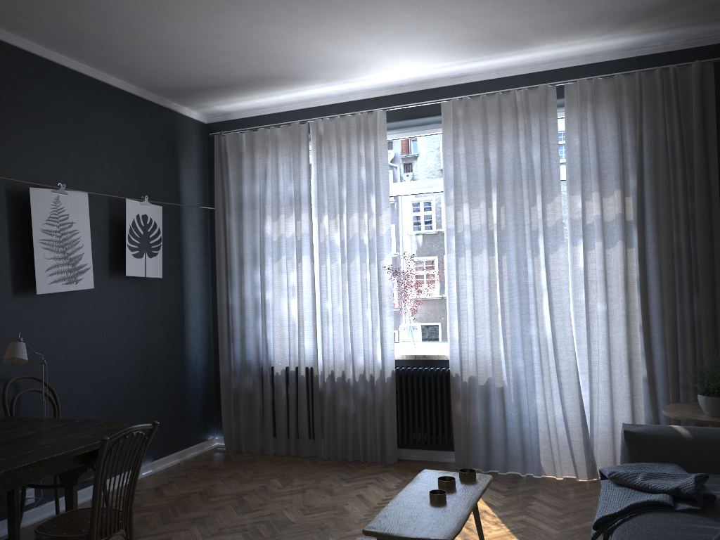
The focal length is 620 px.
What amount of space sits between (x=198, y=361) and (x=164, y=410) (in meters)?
0.59

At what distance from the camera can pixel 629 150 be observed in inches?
168

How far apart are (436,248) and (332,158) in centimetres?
113

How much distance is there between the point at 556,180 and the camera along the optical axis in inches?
175

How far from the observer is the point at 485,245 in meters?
4.62

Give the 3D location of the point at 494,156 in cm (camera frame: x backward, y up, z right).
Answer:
(-460, 91, 99)

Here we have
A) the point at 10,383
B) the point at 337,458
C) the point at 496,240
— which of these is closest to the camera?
the point at 10,383

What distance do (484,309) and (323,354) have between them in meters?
1.35

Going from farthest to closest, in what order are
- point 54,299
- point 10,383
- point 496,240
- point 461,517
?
1. point 496,240
2. point 54,299
3. point 10,383
4. point 461,517

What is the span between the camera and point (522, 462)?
4.44m

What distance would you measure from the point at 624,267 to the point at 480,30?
1856mm

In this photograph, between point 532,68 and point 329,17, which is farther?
point 532,68

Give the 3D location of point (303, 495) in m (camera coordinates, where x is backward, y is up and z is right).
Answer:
(-4.17, -1.44, -0.38)

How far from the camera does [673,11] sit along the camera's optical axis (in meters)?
3.83

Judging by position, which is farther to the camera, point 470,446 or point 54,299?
point 470,446

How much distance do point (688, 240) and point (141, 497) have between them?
13.2 ft

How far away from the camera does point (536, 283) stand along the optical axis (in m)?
4.41

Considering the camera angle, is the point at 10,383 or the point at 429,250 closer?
the point at 10,383

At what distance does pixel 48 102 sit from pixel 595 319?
155 inches

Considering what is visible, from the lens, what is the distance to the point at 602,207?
14.1ft

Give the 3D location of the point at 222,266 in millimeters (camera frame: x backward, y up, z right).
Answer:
(-5454, 121, -1202)

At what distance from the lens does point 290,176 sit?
5235 millimetres

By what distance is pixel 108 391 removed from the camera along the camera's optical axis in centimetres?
448
